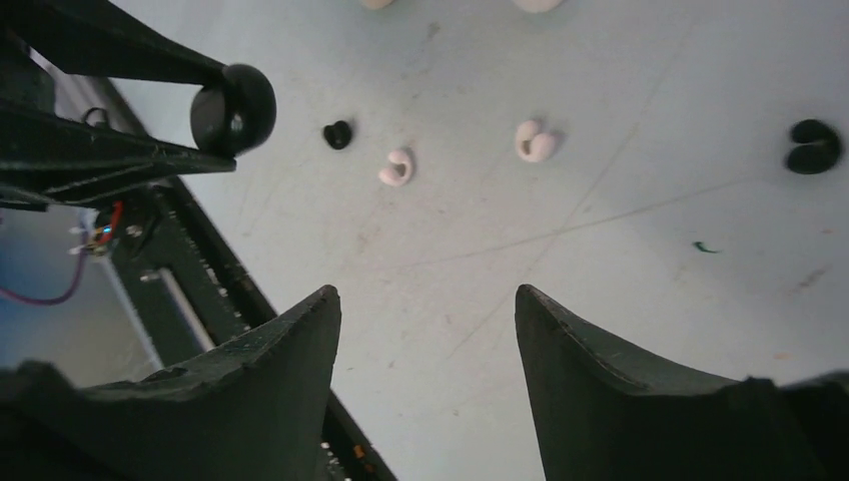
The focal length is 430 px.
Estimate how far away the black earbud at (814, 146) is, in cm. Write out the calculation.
Physical span ~ 2.7 cm
Edges: (814, 119), (814, 173)
Span in the image = 173 - 119 = 54 px
Depth = focal length * physical span / span in the image = 430 * 2.7 / 54 = 21.5 cm
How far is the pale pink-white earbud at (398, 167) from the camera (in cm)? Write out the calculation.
Physical span ~ 2.7 cm
Edges: (390, 185), (406, 153)
Span in the image = sqrt((406 - 390)**2 + (185 - 153)**2) = 36 px
Depth = focal length * physical span / span in the image = 430 * 2.7 / 36 = 32.2 cm
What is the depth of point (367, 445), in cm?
34.2
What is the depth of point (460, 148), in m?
0.31
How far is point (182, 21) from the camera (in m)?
0.49
